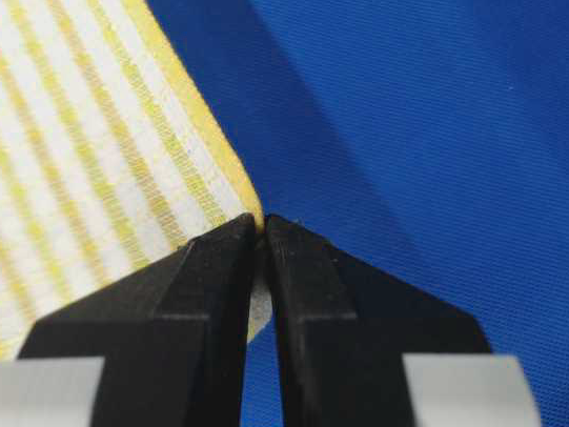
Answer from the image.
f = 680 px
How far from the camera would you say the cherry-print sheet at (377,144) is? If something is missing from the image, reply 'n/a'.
n/a
Camera-to-sheet at (430,106) range? If something is missing from the image, reply 'n/a'.
23.3cm
